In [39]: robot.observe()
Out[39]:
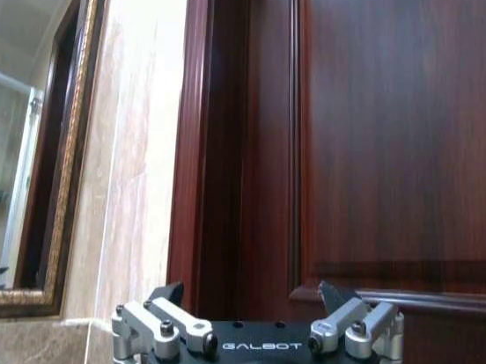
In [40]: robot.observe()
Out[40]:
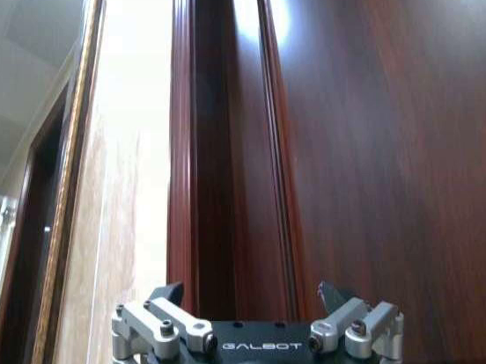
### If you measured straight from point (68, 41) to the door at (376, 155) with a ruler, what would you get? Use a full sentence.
The distance from point (68, 41) to the door at (376, 155) is 127.6 cm.

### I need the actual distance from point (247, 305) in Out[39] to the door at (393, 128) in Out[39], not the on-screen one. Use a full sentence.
distance from point (247, 305) in Out[39] to the door at (393, 128) in Out[39] is roughly 32.4 cm

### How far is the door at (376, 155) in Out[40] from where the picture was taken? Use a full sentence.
The door at (376, 155) in Out[40] appears at a camera distance of 44.3 cm.

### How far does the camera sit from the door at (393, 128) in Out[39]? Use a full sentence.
The door at (393, 128) in Out[39] is at a depth of 39.7 cm.

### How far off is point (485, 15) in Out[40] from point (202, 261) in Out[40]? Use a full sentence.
Measured point to point, point (202, 261) in Out[40] and point (485, 15) in Out[40] are 49.9 cm apart.

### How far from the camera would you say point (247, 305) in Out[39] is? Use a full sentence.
The camera sees point (247, 305) in Out[39] at a depth of 51.9 cm.

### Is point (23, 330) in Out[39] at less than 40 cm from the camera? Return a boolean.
False

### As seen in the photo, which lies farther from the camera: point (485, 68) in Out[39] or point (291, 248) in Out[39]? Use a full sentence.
As for point (485, 68) in Out[39] and point (291, 248) in Out[39], the farther away is point (291, 248) in Out[39].

